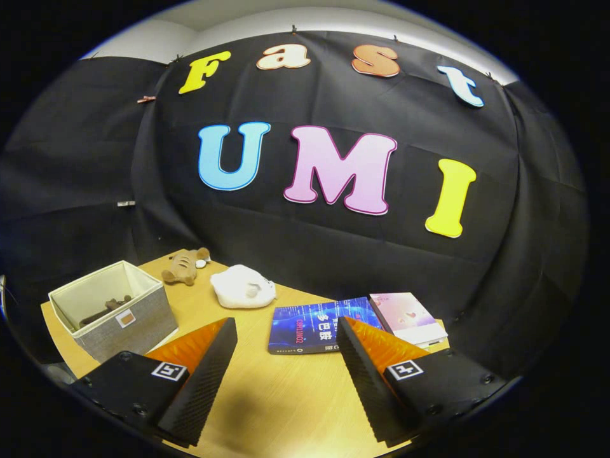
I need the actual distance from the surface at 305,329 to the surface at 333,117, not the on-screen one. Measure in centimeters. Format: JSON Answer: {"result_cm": 74.4}
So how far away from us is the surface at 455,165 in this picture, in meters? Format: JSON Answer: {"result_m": 0.563}
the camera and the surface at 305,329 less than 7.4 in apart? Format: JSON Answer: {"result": false}
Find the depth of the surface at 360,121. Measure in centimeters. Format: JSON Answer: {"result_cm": 61.2}
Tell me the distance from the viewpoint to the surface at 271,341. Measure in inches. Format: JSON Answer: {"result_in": 15.6}
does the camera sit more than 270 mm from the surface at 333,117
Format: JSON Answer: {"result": true}
